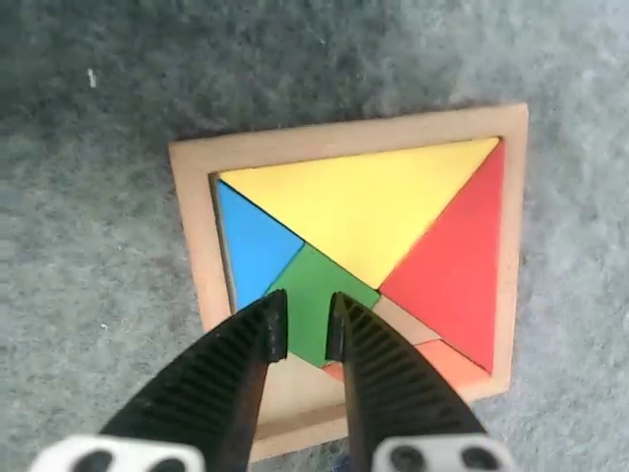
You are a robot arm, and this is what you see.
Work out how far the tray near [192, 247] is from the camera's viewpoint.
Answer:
0.141 meters
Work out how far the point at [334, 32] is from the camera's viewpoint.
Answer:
0.140 meters
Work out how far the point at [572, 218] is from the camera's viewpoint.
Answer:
0.188 meters
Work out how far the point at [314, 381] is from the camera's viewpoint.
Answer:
0.172 meters
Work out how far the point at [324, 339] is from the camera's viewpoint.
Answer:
0.166 meters
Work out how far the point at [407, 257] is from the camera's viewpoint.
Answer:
0.162 meters
